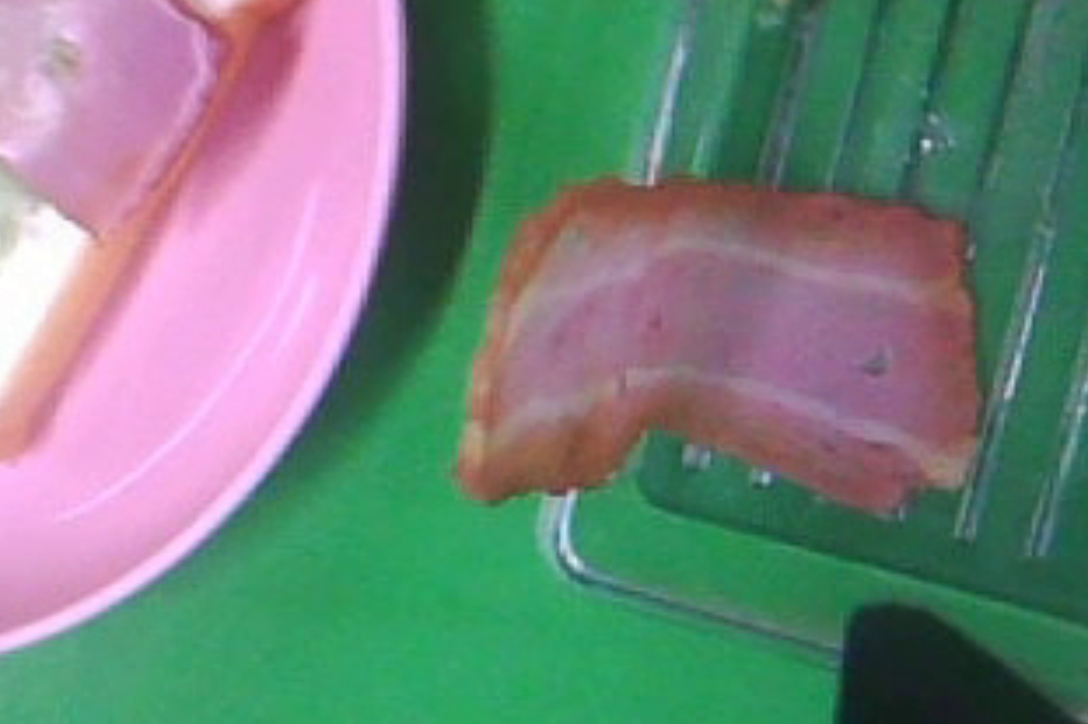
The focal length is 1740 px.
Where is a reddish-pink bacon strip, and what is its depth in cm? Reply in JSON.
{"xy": [774, 327], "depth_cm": 28.8}
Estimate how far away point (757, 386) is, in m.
0.289
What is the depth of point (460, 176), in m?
0.311
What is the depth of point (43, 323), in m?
0.307
